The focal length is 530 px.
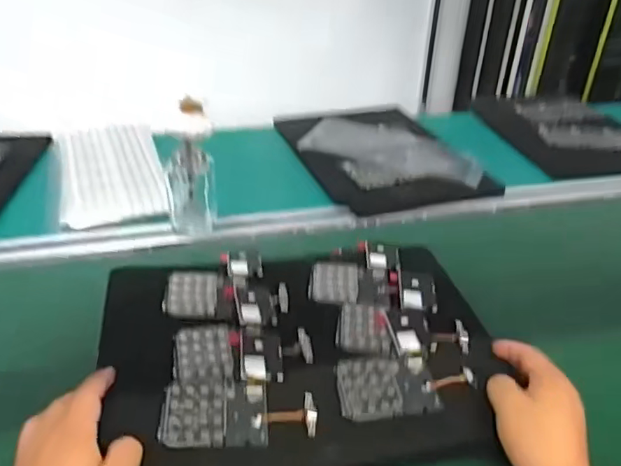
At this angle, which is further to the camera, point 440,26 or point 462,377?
point 440,26

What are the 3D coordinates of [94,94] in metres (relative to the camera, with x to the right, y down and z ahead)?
(-0.919, -0.588, 2.265)

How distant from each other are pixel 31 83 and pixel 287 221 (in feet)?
6.277

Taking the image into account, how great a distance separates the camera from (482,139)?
95.7cm

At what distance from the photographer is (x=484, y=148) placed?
956 millimetres

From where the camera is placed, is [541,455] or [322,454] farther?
[322,454]

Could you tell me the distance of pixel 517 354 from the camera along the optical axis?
44.8 cm

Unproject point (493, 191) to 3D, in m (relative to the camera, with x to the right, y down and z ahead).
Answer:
(0.264, -0.060, 0.770)

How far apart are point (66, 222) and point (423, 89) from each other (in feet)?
6.261

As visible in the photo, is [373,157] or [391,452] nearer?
[391,452]

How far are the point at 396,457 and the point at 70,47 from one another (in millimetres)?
2251

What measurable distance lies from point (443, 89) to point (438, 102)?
0.189 ft

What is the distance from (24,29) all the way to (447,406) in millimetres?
2206

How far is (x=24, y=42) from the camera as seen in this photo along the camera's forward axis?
2059mm

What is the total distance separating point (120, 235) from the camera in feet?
2.175

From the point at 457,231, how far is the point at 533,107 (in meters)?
0.451

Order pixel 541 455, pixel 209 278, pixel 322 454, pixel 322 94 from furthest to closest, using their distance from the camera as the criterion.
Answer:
1. pixel 322 94
2. pixel 209 278
3. pixel 322 454
4. pixel 541 455

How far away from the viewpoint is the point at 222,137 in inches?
44.56

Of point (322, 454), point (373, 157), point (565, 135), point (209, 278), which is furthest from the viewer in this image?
point (565, 135)

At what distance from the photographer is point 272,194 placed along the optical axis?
1.154m

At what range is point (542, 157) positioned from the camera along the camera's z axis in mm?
915

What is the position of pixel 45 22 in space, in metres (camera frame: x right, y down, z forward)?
(-1.031, -0.817, 2.066)

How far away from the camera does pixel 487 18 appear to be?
197.6 centimetres
